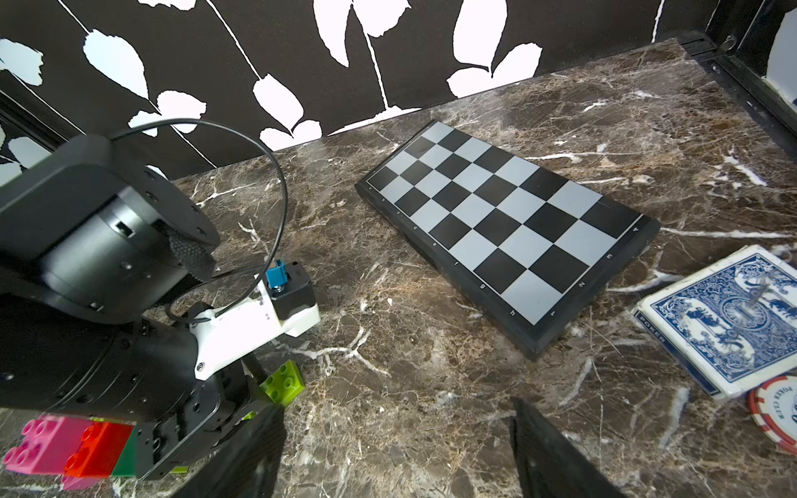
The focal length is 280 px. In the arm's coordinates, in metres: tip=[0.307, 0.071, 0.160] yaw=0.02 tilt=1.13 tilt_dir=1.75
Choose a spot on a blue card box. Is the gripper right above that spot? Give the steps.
Blue card box: at (724, 318)
Going straight down, the gripper lands at: (459, 452)
Offset right in the picture ≈ 0.188 m
Offset up in the picture ≈ 0.068 m
Picture right, in the arm's axes = (cos(yaw), sin(yaw)) = (cos(0.02), sin(0.02)) = (1.000, 0.020)
Picture up, in the arm's axes = (-sin(yaw), cos(yaw)) = (-0.020, 1.000)
Move = offset right · picture right + offset up · picture up = 0.188 · (1.000, 0.020) + 0.068 · (-0.020, 1.000) = (0.187, 0.072) m
New position = tip + move = (0.307, 0.071) + (0.187, 0.072) = (0.494, 0.143) m
Length of the move = √(0.187² + 0.072²) = 0.200 m
Lined up (within 0.02 m)? 0.200 ≥ 0.02, so no
